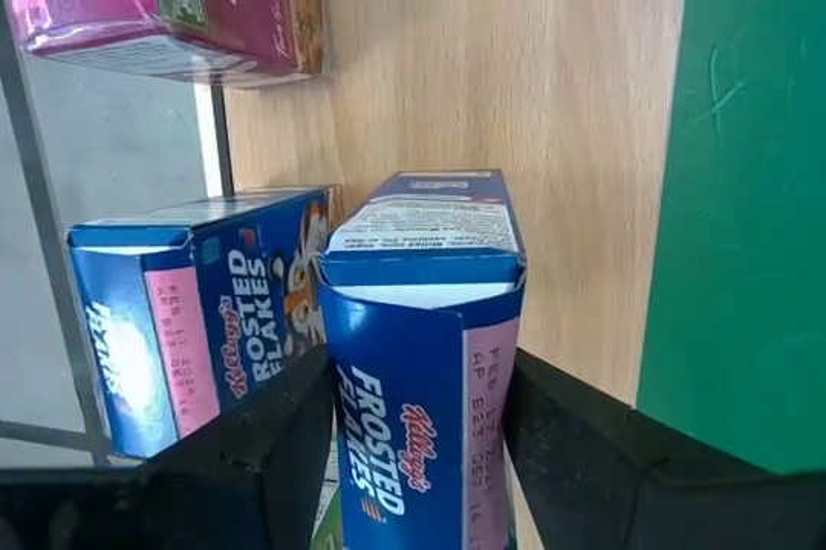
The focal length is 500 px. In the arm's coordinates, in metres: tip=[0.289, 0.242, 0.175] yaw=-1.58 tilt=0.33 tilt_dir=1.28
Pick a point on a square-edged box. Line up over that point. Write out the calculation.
Square-edged box: pixel (422, 330)
Spot straight below the gripper: (417, 365)
Offset right in the picture ≈ 0.006 m
Offset up in the picture ≈ 0.017 m
Picture right, in the arm's axes = (cos(yaw), sin(yaw)) = (cos(-1.58), sin(-1.58)) = (-0.009, -1.000)
Picture up, in the arm's axes = (-sin(yaw), cos(yaw)) = (1.000, -0.009)
Move = offset right × picture right + offset up × picture up = 0.006 × (-0.009, -1.000) + 0.017 × (1.000, -0.009) = (0.017, -0.006) m
New position = tip + move = (0.289, 0.242) + (0.017, -0.006) = (0.306, 0.236) m
Length of the move = √(0.017² + (-0.006)²) = 0.018 m
Lined up to begin with (within 0.02 m)? 0.018 < 0.02, so yes
